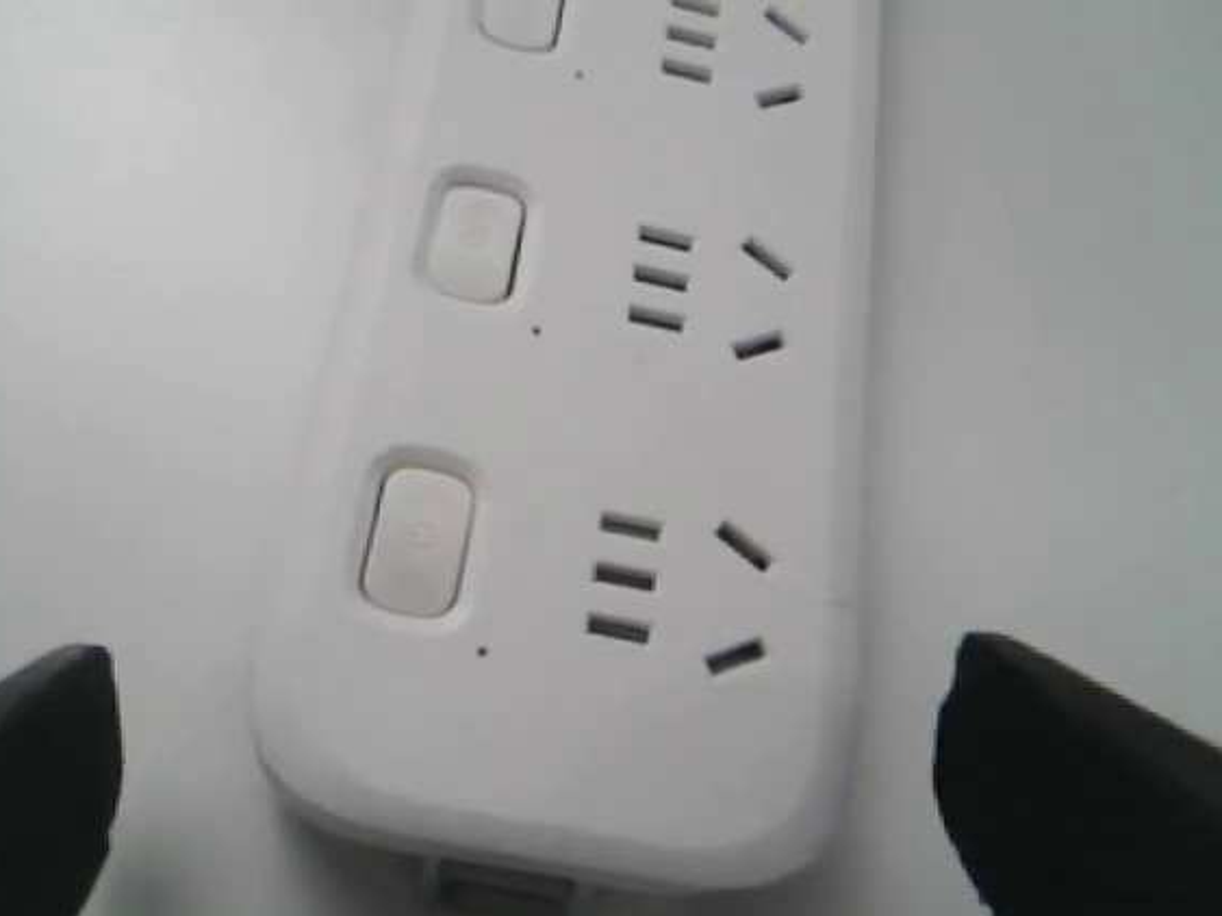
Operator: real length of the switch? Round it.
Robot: It's about 2cm long.
